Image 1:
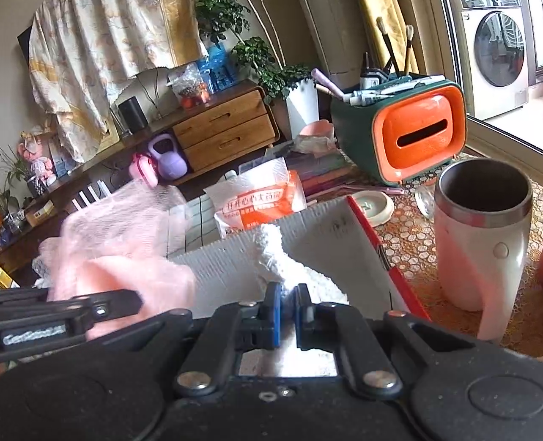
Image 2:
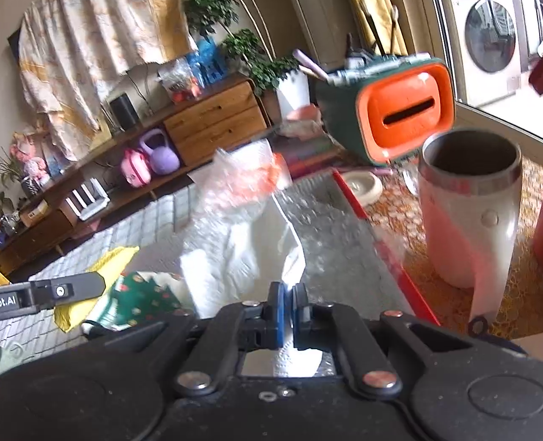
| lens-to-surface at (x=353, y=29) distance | 1.4 m |
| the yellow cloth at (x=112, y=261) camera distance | 0.2 m |
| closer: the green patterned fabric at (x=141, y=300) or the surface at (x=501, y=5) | The green patterned fabric at (x=141, y=300) |
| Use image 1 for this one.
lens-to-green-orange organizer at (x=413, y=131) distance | 0.4 m |
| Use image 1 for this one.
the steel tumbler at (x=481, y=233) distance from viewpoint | 0.2 m |
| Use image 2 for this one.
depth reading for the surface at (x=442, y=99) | 0.4 m |
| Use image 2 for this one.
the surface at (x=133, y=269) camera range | 0.3 m |
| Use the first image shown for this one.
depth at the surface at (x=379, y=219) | 0.4 m |
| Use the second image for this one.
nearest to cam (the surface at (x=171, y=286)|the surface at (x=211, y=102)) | The surface at (x=171, y=286) |
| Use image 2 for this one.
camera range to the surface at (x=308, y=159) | 0.5 m |
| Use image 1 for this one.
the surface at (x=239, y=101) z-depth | 1.6 m |
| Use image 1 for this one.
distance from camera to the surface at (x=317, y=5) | 1.4 m |
